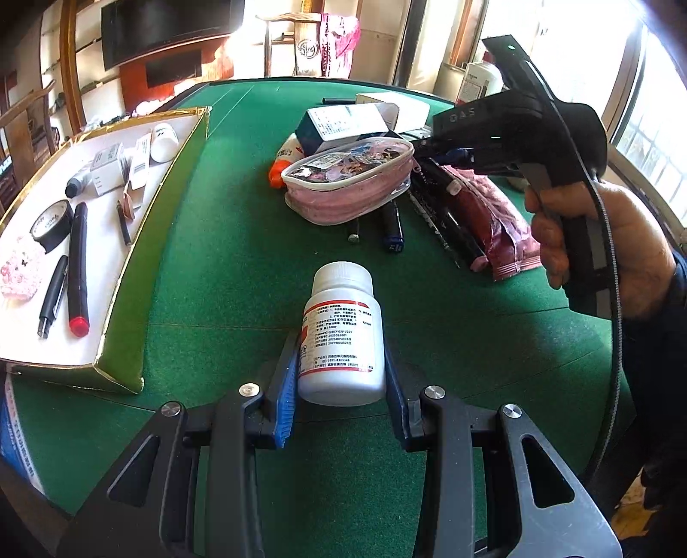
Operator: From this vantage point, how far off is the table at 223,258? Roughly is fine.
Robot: ~16 centimeters
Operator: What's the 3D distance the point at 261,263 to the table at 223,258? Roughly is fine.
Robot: ~3 centimeters
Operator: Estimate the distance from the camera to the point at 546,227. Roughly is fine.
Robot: ~13 centimeters
